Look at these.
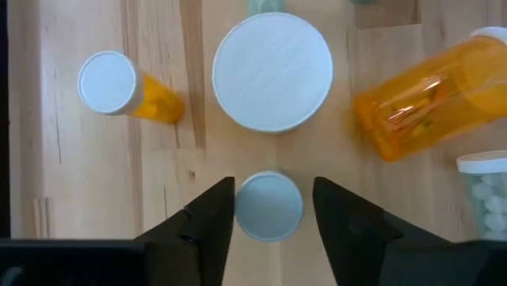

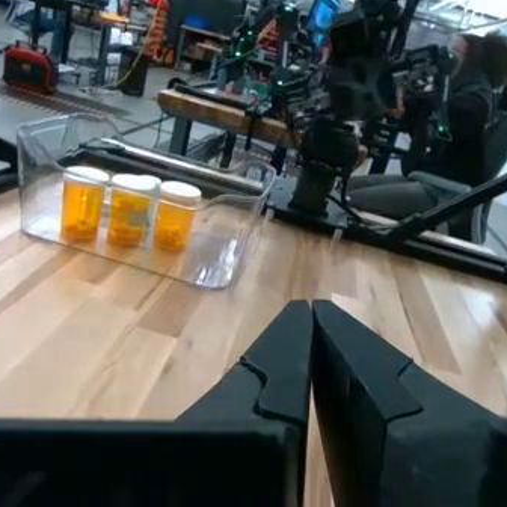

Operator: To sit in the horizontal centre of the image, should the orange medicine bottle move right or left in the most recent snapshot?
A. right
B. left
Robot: A. right
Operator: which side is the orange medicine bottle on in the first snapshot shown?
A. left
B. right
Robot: B. right
